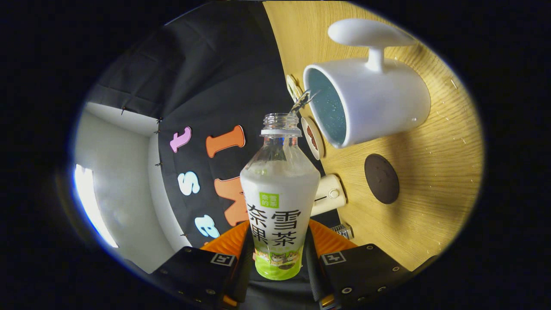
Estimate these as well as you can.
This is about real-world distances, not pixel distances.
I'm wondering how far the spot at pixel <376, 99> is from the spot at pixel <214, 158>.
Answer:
93.0 centimetres
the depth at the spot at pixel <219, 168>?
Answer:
84.1 centimetres
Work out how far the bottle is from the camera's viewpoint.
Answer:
8.5 centimetres
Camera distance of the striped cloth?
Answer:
This image doesn't seem to have a striped cloth in it.
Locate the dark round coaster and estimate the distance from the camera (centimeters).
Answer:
<381, 178>, 22.3 centimetres
